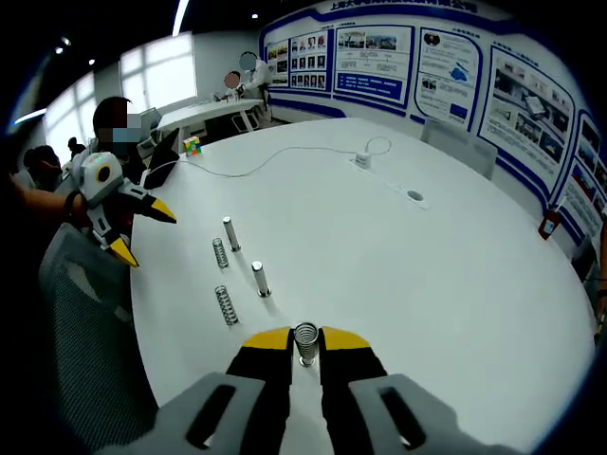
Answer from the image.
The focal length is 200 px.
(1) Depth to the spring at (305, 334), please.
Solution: 11.5 centimeters.
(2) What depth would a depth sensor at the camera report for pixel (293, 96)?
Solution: 305.5 centimeters.
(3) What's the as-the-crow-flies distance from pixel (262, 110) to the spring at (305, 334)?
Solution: 275.9 centimeters.
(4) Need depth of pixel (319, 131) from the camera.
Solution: 75.4 centimeters.
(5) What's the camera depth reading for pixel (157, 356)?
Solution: 16.1 centimeters.
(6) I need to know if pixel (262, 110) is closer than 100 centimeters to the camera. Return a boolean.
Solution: False
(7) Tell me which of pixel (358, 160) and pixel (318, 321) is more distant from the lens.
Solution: Pixel (358, 160).
